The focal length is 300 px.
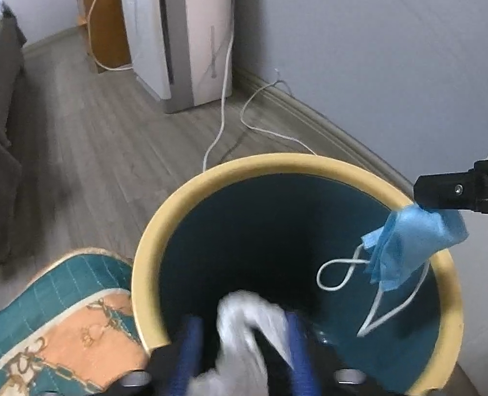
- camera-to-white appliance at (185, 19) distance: 70.5 cm
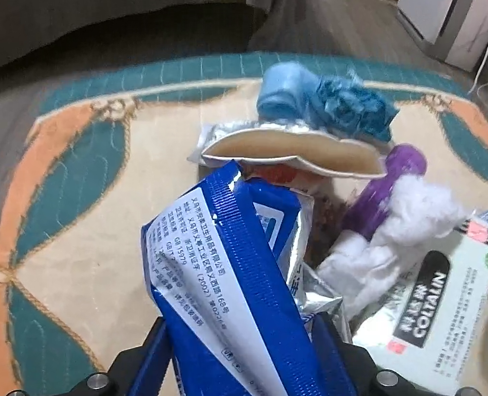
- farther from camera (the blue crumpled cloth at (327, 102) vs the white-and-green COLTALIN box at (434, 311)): the blue crumpled cloth
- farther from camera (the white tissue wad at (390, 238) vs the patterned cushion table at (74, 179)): the patterned cushion table
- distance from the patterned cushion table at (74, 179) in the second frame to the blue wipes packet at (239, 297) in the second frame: 18.2 cm
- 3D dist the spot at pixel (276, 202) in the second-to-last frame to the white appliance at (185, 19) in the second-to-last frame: 66.3 cm
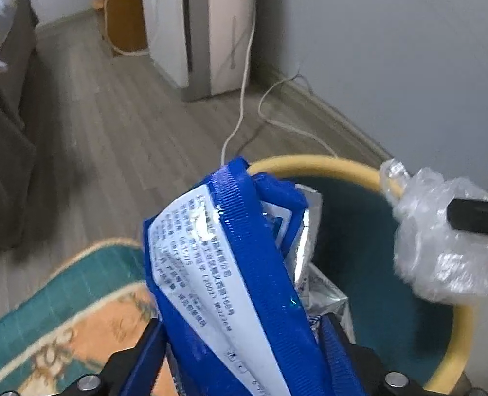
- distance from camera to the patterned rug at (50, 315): 19.6 cm
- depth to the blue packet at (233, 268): 10.0 cm
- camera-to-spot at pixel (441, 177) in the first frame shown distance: 13.1 cm
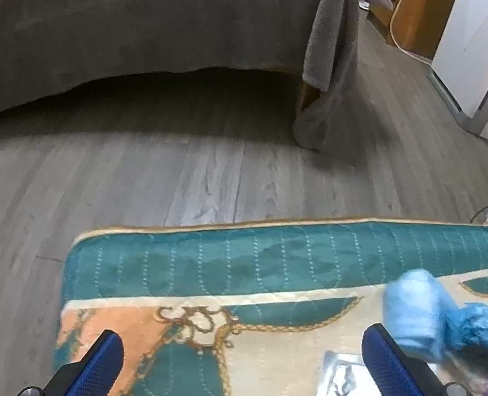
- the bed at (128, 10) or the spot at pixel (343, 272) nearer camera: the spot at pixel (343, 272)
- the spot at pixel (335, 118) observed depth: 72.7 cm
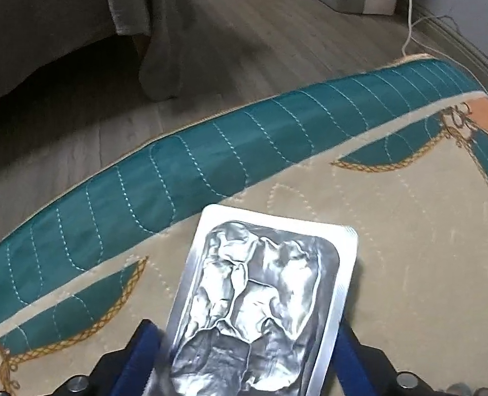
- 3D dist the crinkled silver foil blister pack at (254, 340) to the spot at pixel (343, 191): 8.1 cm
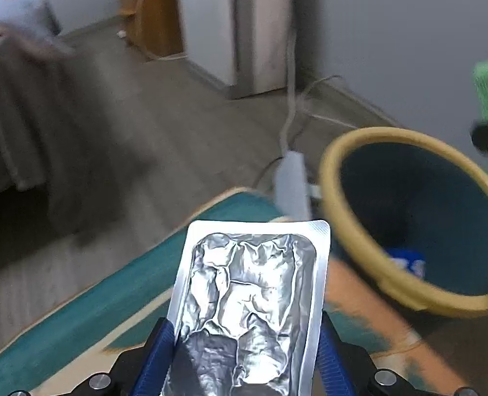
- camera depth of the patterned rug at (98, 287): 22.9 cm
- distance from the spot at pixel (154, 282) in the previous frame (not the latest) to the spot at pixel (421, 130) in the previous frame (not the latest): 17.1 cm
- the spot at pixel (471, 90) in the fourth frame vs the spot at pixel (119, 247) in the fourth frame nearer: the spot at pixel (119, 247) in the fourth frame
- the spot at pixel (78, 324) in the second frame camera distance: 15.4 cm
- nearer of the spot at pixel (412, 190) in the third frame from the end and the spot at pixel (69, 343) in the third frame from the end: the spot at pixel (69, 343) in the third frame from the end
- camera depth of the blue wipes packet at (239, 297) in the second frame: 9.7 cm
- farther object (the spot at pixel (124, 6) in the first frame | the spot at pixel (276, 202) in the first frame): the spot at pixel (124, 6) in the first frame
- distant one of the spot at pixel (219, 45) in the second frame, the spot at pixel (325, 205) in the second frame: the spot at pixel (219, 45) in the second frame
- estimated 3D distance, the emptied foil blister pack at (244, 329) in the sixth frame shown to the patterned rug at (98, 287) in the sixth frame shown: 17.9 cm
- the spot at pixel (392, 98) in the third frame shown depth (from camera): 56.2 cm
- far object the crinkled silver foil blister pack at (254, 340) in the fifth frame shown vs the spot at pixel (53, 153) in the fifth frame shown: the spot at pixel (53, 153) in the fifth frame shown
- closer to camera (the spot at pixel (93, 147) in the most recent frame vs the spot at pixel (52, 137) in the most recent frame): the spot at pixel (52, 137) in the most recent frame
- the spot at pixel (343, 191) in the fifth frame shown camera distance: 14.0 cm
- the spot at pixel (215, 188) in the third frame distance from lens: 11.3 cm
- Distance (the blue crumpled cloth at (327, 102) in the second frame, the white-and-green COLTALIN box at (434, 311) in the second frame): 16.1 cm
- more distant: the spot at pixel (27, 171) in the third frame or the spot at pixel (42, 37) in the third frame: the spot at pixel (42, 37) in the third frame
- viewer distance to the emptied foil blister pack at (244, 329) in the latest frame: 10.4 cm
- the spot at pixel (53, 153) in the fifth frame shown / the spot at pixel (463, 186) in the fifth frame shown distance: 61.1 cm
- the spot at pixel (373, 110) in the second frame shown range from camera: 21.2 cm
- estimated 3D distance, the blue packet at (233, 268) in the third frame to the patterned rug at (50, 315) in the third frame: 19.7 cm
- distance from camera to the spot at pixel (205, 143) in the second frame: 22.5 cm
